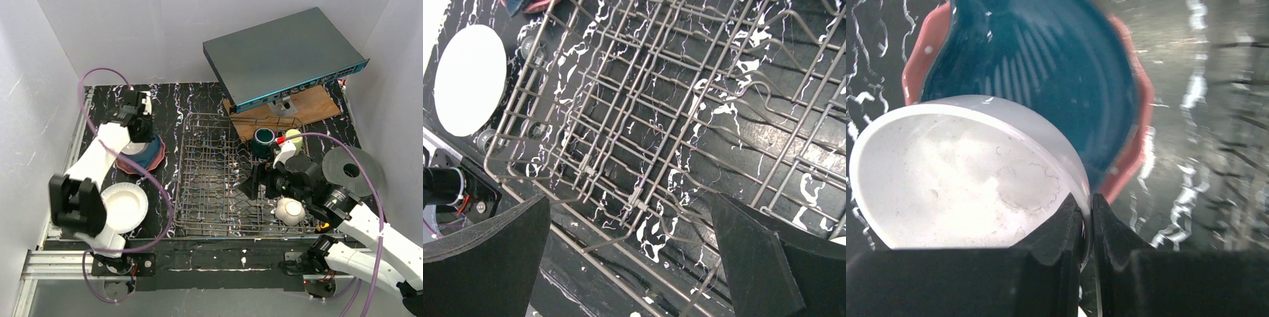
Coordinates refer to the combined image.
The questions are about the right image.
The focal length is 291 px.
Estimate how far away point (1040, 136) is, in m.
0.12
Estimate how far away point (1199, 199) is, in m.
0.27
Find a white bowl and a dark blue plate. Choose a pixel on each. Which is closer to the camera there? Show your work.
White bowl: pixel (967, 180), depth ~ 14.7 cm
Dark blue plate: pixel (1061, 80), depth ~ 21.1 cm
Compare the depths: 14.7 < 21.1
Closer to the camera: white bowl
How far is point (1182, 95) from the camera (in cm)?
24.3
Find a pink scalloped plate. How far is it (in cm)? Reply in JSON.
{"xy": [1133, 133], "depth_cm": 23.2}
